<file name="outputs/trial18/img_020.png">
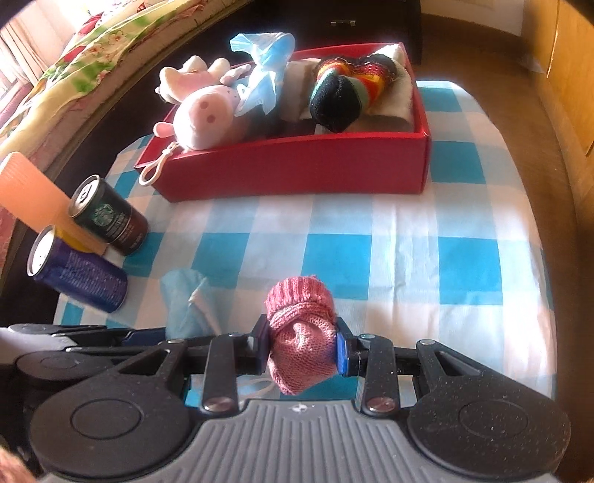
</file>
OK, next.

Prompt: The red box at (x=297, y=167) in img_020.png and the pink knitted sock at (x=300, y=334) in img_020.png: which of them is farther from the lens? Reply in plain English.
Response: The red box, I'd say.

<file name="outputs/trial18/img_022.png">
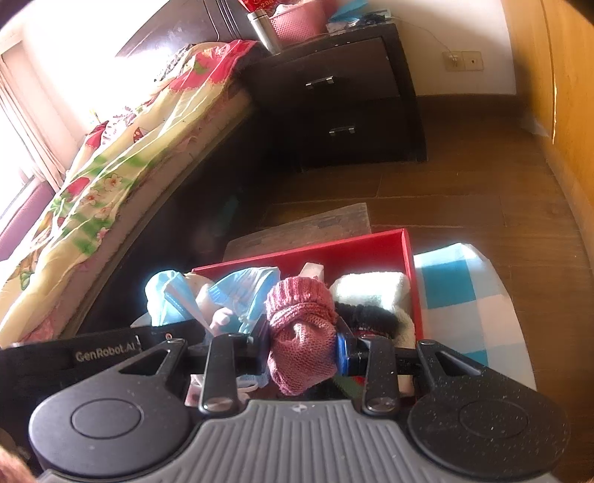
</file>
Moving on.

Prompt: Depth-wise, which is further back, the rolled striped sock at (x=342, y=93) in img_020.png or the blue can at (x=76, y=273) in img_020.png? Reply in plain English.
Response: The blue can, by depth.

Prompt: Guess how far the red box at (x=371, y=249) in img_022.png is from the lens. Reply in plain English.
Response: I'd estimate 0.28 metres.

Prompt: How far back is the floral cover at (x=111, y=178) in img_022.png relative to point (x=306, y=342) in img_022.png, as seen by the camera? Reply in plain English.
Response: Something like 0.42 metres.

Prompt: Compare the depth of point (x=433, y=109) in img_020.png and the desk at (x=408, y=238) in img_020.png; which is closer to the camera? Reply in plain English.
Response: Going with the desk at (x=408, y=238) in img_020.png.

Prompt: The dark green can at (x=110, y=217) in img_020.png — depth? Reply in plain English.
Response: The depth is 0.23 metres.

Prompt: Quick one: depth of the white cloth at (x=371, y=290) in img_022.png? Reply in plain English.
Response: Roughly 0.21 metres.

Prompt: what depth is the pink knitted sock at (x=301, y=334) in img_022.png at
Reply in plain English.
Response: Estimated at 0.11 metres.

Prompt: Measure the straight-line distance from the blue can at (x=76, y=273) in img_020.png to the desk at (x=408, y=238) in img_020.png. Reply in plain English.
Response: Close to 0.29 metres.

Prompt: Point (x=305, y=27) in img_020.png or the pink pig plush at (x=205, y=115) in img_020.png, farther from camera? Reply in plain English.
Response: Farther: point (x=305, y=27) in img_020.png

